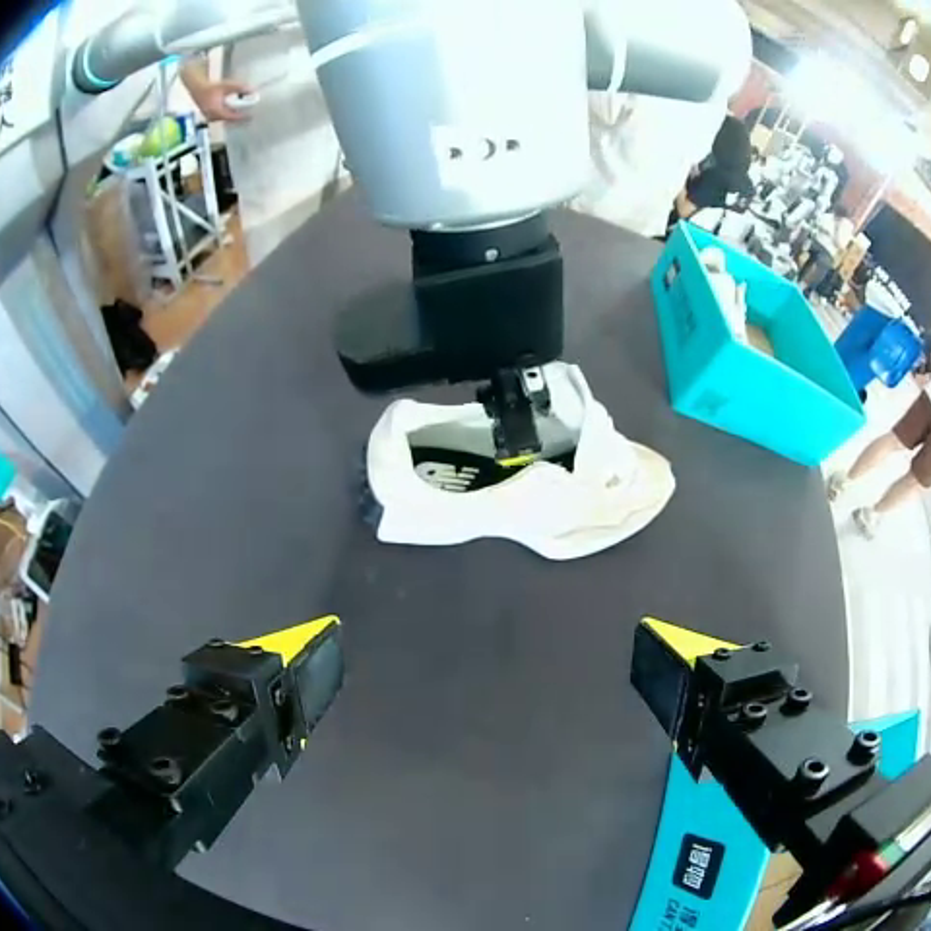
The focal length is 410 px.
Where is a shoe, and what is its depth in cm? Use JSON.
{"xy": [594, 489], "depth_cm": 32.4}
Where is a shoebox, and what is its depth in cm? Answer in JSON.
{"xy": [780, 392], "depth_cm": 42.1}
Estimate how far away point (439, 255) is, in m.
0.15
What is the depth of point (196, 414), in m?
0.36
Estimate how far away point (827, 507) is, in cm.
49.1
